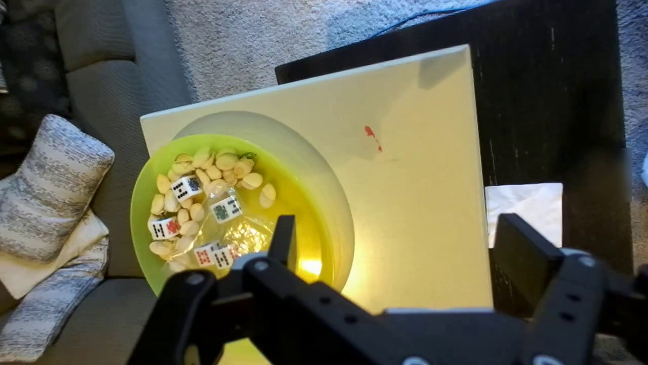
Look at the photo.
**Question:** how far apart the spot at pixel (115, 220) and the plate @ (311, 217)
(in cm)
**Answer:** Estimated: 153.0 cm.

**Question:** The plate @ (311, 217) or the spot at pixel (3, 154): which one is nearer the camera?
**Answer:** It's the plate @ (311, 217).

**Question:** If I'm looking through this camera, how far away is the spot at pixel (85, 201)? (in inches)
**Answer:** Roughly 58.3 in.

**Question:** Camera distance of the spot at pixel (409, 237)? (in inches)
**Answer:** Looks like 10.2 in.

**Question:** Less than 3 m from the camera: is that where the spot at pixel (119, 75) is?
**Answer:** Yes

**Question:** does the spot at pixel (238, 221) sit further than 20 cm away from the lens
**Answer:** Yes

